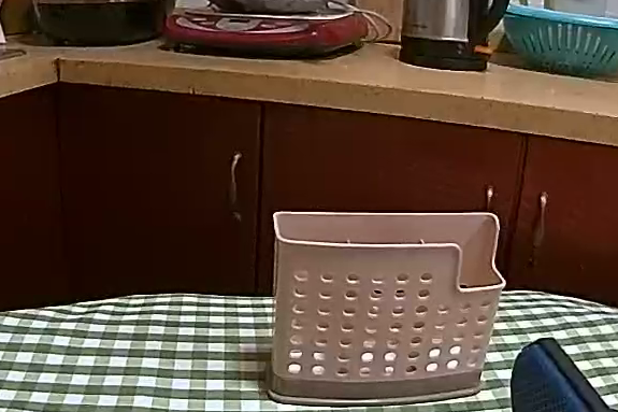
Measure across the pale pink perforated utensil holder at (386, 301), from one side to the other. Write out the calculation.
Real size ≈ 15.4 cm
Edge pixels: (384, 400), (385, 213)
Apparent size = √((385 − 384)² + (400 − 213)²) = 187 px
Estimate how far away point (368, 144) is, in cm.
89.1
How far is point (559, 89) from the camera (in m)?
0.902
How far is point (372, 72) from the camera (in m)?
0.948
